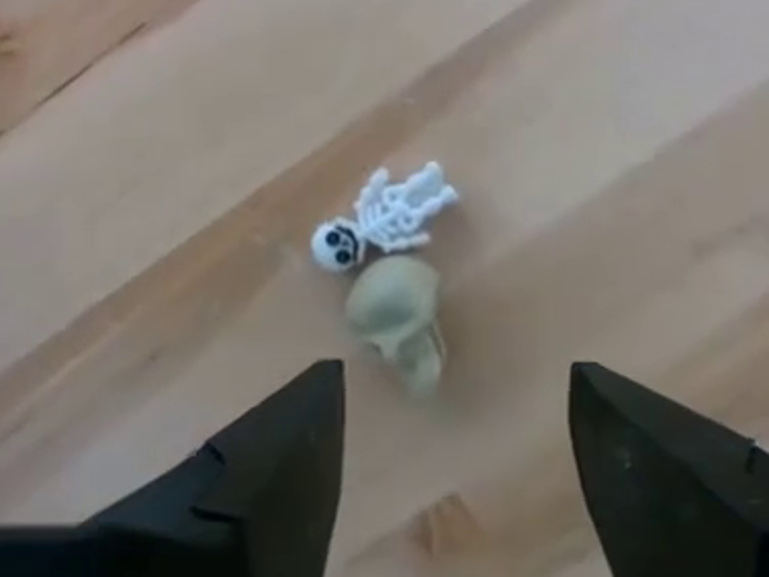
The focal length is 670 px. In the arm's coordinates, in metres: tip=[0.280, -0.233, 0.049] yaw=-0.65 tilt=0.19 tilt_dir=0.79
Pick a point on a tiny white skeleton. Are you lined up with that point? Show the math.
Tiny white skeleton: at (395, 207)
Going straight down, the gripper lands at: (438, 326)
Offset right in the picture ≈ -0.010 m
Offset up in the picture ≈ 0.028 m
Picture right, in the arm's axes = (cos(yaw), sin(yaw)) = (cos(-0.65), sin(-0.65)) = (0.796, -0.605)
Picture up, in the arm's axes = (-sin(yaw), cos(yaw)) = (0.605, 0.796)
Move = offset right · picture right + offset up · picture up = -0.010 · (0.796, -0.605) + 0.028 · (0.605, 0.796) = (0.009, 0.028) m
New position = tip + move = (0.280, -0.233) + (0.009, 0.028) = (0.289, -0.205) m
Length of the move = √(0.009² + 0.028²) = 0.029 m
Lined up (within 0.02 m)? 0.029 ≥ 0.02, so no
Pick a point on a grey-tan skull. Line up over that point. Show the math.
Grey-tan skull: at (395, 289)
Going straight down, the gripper lands at: (438, 326)
Offset right in the picture ≈ -0.009 m
Offset up in the picture ≈ 0.009 m
Picture right, in the arm's axes = (cos(yaw), sin(yaw)) = (cos(-0.65), sin(-0.65)) = (0.796, -0.605)
Picture up, in the arm's axes = (-sin(yaw), cos(yaw)) = (0.605, 0.796)
Move = offset right · picture right + offset up · picture up = -0.009 · (0.796, -0.605) + 0.009 · (0.605, 0.796) = (-0.002, 0.013) m
New position = tip + move = (0.280, -0.233) + (-0.002, 0.013) = (0.278, -0.220) m
Length of the move = √((-0.002)² + 0.013²) = 0.013 m
Already lined up (within 0.02 m)? 0.013 < 0.02, so yes
